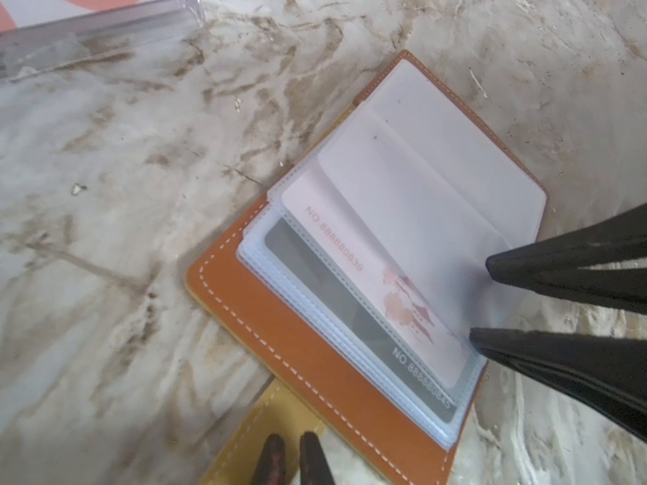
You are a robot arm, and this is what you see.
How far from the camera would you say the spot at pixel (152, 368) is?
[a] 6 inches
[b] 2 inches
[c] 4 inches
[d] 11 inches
c
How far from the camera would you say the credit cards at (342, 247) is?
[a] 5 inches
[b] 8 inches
a
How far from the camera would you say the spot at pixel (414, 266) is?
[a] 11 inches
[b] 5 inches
b
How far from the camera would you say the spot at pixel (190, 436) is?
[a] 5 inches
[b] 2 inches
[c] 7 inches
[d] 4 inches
d
